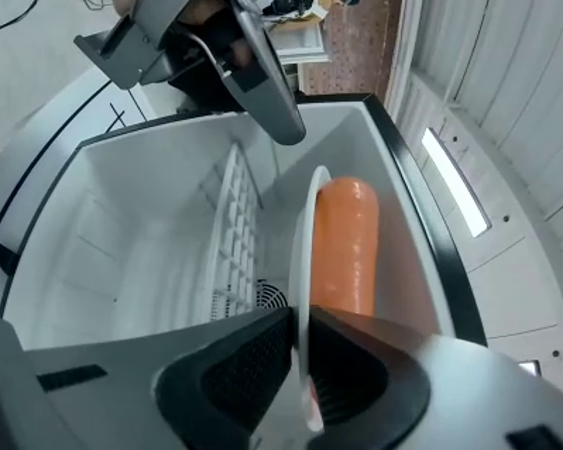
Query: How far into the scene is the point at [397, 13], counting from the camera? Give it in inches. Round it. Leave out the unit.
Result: 62
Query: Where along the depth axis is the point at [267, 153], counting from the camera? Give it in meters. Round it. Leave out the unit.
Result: 0.26
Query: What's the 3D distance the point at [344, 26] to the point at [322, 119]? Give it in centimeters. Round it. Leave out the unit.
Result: 279
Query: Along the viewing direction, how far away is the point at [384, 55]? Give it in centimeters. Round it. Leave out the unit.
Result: 206
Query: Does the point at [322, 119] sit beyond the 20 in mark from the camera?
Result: no
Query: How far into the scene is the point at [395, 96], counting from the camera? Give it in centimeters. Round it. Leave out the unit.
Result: 220
